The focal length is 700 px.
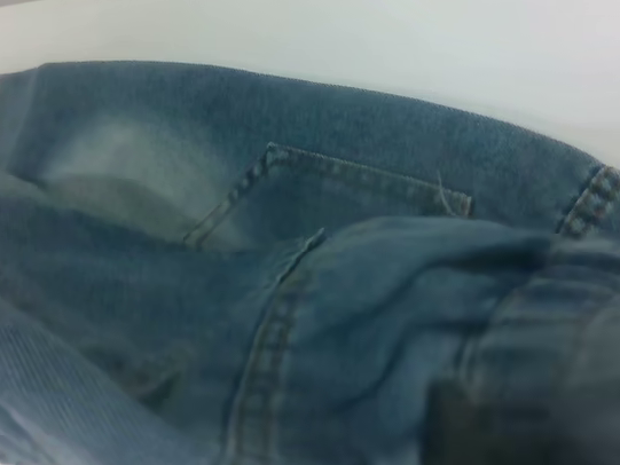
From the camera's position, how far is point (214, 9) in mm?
451

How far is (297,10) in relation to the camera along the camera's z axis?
15.92 inches

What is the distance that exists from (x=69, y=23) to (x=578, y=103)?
409 millimetres

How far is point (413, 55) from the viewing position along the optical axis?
348 mm

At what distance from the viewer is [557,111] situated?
29.6 centimetres

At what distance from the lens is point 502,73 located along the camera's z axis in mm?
316

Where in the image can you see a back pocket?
[328,192]

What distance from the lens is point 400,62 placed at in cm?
35.2

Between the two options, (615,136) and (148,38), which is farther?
(148,38)

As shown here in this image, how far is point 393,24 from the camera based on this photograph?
36.1 cm

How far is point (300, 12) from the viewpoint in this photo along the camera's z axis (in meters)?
0.403

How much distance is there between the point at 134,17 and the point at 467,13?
0.262 metres

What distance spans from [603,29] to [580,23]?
1.0 cm

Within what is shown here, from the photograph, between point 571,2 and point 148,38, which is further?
point 148,38

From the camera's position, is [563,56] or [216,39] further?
[216,39]

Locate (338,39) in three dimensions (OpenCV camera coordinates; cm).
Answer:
(1.5, -10.4, 37.9)

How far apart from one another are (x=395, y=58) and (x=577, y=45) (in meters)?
0.088

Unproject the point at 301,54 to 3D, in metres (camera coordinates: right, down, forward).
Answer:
(-0.005, -0.100, 0.392)
